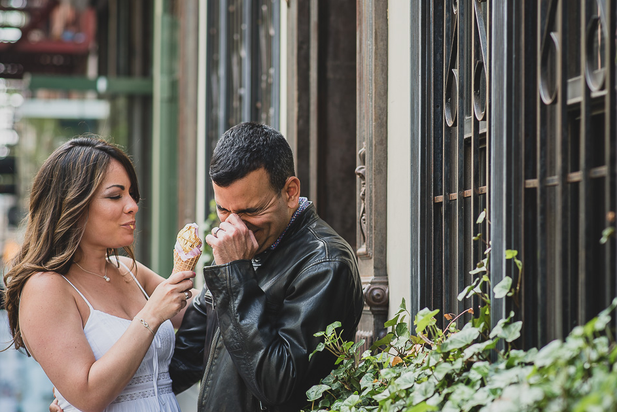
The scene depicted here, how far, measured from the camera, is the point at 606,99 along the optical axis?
76.9 inches

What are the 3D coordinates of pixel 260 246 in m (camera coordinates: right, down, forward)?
(-0.17, 0.14, 2.91)

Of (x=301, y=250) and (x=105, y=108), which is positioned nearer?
(x=301, y=250)

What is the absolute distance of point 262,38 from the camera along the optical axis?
5.97 m

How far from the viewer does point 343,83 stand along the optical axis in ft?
15.6

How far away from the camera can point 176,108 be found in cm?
965

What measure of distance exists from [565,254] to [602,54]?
54cm

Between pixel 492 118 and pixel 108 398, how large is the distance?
167 cm

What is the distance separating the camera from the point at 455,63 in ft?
10.1

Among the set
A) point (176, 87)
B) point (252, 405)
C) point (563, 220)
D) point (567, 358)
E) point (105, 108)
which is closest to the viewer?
point (567, 358)

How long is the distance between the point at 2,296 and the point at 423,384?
1.97 metres

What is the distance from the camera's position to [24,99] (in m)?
11.5

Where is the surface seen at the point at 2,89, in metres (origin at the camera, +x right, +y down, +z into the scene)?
(-7.62, -2.90, 20.72)

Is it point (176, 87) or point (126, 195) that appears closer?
point (126, 195)

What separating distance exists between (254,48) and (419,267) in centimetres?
330

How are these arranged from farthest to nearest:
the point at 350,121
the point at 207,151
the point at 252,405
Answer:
the point at 207,151 → the point at 350,121 → the point at 252,405

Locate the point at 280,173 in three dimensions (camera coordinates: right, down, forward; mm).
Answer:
(-97, -112, 2840)

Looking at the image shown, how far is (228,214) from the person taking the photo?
2866 millimetres

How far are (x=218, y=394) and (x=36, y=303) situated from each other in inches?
30.3

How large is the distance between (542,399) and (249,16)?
16.3 feet

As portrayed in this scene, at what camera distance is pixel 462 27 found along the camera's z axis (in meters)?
2.99

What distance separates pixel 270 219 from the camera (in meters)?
2.85

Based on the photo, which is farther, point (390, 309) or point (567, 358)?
point (390, 309)
